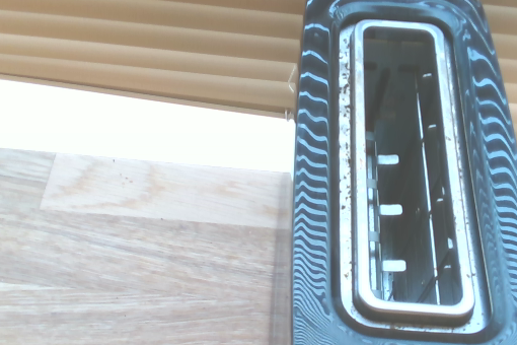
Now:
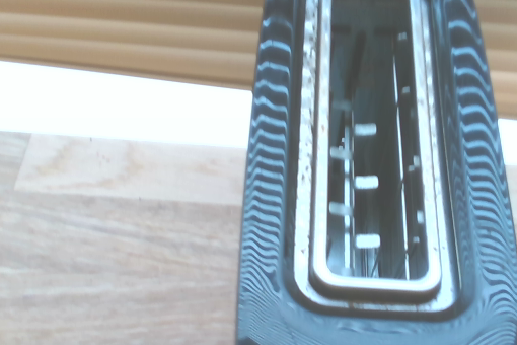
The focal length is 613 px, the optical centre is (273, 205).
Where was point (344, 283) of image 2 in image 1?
[387, 307]
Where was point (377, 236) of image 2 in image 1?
[403, 261]
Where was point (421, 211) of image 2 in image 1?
[452, 240]
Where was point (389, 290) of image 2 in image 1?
[428, 314]
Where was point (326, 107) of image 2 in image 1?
[363, 141]
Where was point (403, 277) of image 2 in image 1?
[434, 300]
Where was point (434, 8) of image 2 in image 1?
[457, 50]
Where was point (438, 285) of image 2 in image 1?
[471, 309]
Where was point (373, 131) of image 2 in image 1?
[395, 161]
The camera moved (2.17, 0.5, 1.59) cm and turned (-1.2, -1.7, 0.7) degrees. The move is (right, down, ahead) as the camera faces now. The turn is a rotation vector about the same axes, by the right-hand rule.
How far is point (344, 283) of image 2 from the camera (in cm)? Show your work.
Match in image 1: (387, 307)
Lens distortion: small
Corrected for the turn = (387, 307) rotated by (1.2, 1.7, -0.7) degrees = (407, 293)
Parallax in x = 407 - 344 = 63 px
Pixels from centre = 407 - 273 = 134 px
Depth = (focal length × move right - pixels from centre × move ahead) / parallax = (613 × 2.17 - 134 × 1.59) / 63 = (1330.21 - 213.06) / 63 = 1117.15 / 63 = 17.7 cm
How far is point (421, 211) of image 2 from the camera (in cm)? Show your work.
Match in image 1: (452, 240)
Lens distortion: small
Corrected for the turn = (452, 240) rotated by (1.2, 1.7, -0.7) degrees = (472, 225)
Parallax in x = 472 - 421 = 51 px
Pixels from centre = 472 - 273 = 199 px
Depth = (focal length × move right - pixels from centre × move ahead) / parallax = (613 × 2.17 - 199 × 1.59) / 51 = (1330.21 - 316.41) / 51 = 1013.8 / 51 = 19.9 cm
